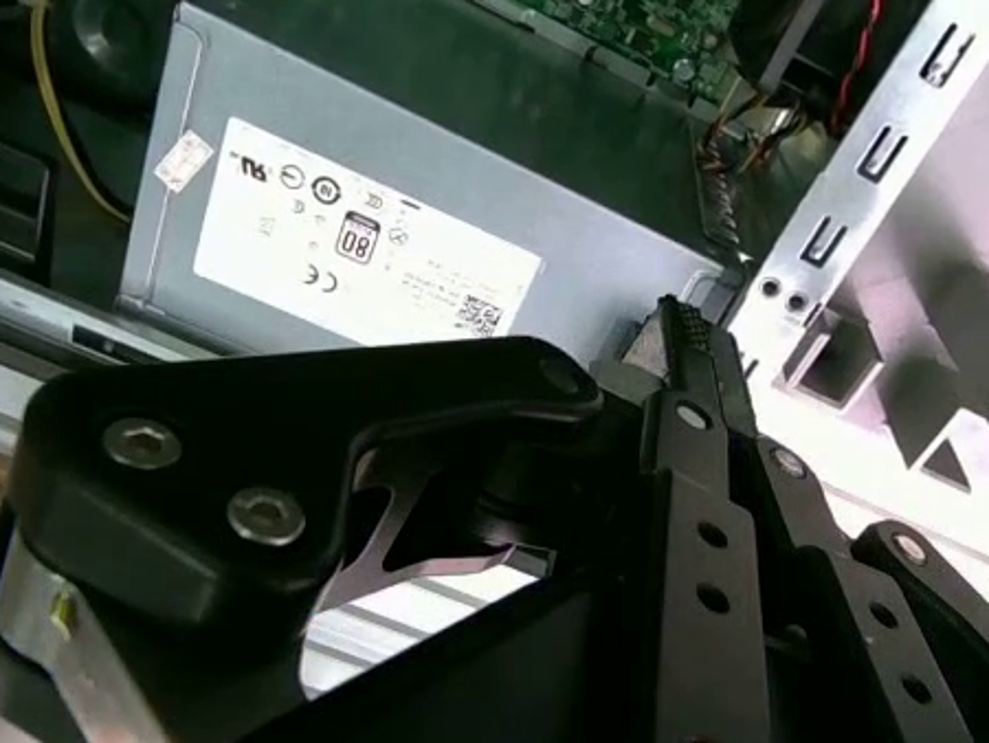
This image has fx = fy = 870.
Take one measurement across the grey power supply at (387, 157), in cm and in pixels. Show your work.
Real size ≈ 14.6 cm
Endpoints: (150, 150), (690, 166)
Size in pixels = √((690 - 150)² + (166 - 150)²) = 540 px
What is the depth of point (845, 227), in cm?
18.9
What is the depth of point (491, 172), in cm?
20.0
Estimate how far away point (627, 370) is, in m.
0.138
